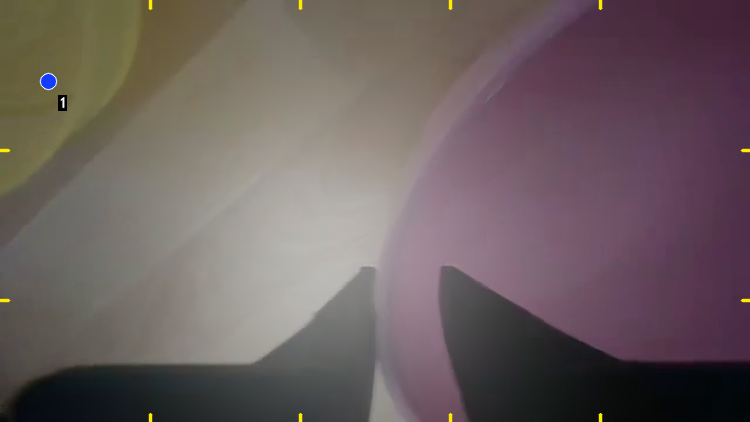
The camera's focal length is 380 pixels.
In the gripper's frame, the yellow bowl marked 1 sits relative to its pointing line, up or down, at 5.4 cm up.
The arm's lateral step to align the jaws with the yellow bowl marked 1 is 11.4 cm left.
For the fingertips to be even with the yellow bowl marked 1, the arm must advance 2.9 cm.
